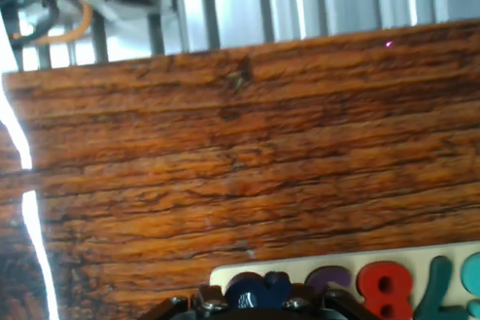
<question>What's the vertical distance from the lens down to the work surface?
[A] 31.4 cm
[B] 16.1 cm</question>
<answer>[A] 31.4 cm</answer>
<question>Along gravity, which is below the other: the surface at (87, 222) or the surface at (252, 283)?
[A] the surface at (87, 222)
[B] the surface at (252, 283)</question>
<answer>[A] the surface at (87, 222)</answer>
